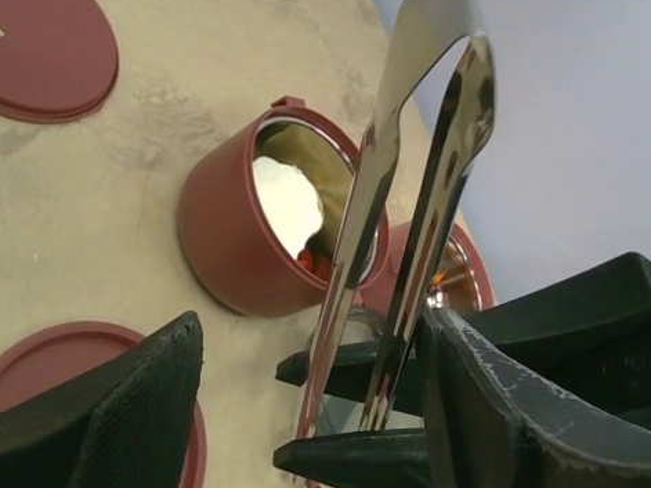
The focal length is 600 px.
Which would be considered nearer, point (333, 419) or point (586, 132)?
point (333, 419)

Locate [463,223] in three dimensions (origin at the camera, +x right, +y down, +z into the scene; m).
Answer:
(0.200, -0.030, 0.852)

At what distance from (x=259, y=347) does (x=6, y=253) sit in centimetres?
19.1

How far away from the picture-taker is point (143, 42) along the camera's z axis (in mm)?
481

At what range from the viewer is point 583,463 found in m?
0.059

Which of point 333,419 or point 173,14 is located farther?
point 173,14

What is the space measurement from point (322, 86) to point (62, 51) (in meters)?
0.309

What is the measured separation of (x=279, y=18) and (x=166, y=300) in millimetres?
366

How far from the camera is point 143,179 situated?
0.438m

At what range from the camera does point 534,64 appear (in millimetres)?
775

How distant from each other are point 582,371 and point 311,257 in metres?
0.300

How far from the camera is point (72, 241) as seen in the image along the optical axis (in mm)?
381

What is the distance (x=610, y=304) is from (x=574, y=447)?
140 mm

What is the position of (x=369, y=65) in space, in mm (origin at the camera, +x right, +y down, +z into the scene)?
(58, -230, 756)

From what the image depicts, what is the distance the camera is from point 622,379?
7.30 inches

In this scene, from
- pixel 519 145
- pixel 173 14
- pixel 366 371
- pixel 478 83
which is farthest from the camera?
pixel 519 145

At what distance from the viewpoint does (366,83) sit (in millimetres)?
737

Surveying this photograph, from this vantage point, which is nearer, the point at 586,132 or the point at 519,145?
the point at 586,132

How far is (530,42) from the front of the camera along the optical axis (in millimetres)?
773

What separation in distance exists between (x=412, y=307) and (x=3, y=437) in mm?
92

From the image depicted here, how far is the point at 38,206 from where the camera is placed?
0.372 meters

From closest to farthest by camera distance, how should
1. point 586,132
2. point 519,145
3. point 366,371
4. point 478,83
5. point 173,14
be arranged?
point 478,83
point 366,371
point 173,14
point 586,132
point 519,145

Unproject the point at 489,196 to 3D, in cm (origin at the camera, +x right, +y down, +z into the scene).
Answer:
(23.6, -6.8, 84.0)
